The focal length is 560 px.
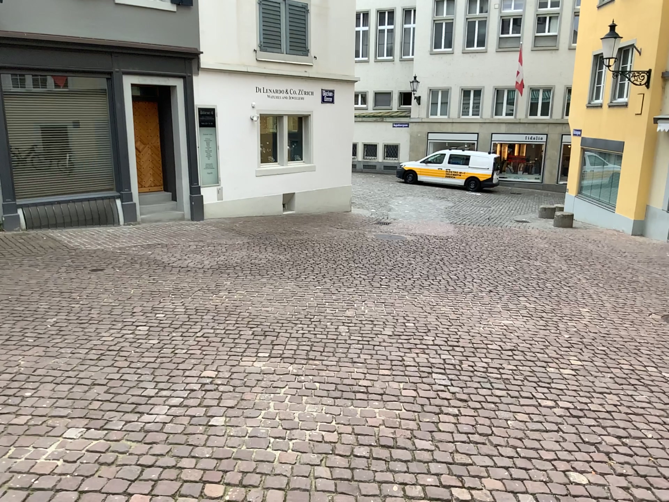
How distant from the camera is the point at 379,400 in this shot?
142 inches

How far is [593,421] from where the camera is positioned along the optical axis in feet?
11.6

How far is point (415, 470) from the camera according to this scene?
2.80 meters

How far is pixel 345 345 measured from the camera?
4.82 metres

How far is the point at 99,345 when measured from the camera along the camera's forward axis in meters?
4.56

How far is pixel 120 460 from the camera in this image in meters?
2.73

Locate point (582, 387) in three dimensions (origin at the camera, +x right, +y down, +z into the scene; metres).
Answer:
(1.87, 1.00, 4.11)

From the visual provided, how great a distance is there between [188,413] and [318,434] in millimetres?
792

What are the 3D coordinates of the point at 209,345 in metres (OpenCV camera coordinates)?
(-1.00, 0.78, 4.64)

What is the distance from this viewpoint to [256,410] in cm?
335

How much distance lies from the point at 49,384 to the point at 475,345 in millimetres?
3402

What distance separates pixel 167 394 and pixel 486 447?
1.95 meters

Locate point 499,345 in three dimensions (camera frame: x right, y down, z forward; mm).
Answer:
(1528, 842, 4996)

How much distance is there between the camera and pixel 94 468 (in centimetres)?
265

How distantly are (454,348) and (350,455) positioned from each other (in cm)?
221

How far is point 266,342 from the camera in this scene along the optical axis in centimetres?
478

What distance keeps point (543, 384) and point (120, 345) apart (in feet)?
11.0
